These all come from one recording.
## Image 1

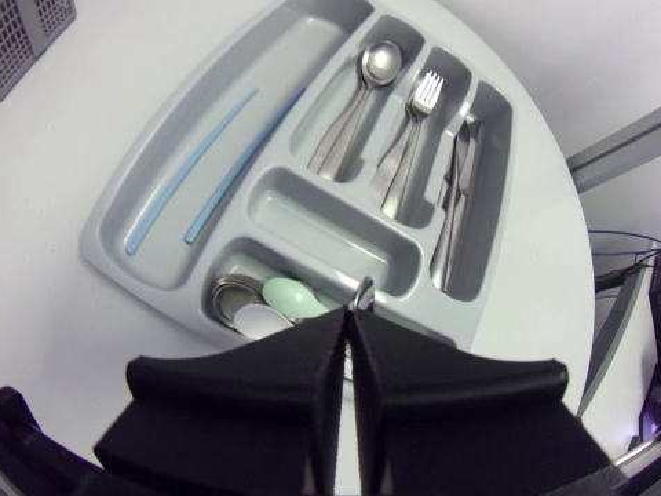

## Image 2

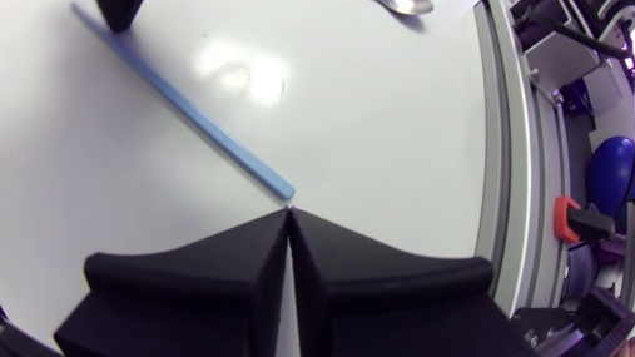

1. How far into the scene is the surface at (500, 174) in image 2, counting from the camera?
0.161 meters
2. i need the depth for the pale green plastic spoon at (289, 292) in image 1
0.207 meters
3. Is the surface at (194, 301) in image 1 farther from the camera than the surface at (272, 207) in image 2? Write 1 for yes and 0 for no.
1
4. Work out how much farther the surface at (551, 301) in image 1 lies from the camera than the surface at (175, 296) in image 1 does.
0.154 meters
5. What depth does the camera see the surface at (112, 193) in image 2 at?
0.100 meters
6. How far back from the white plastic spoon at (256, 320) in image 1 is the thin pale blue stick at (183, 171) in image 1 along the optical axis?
0.029 meters
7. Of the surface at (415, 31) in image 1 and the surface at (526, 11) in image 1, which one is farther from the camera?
The surface at (526, 11) in image 1
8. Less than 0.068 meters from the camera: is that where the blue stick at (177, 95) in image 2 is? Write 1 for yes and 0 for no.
0
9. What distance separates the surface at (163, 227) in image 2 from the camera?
0.107 meters
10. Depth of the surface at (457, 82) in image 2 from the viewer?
0.184 meters
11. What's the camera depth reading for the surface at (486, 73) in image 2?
0.196 meters
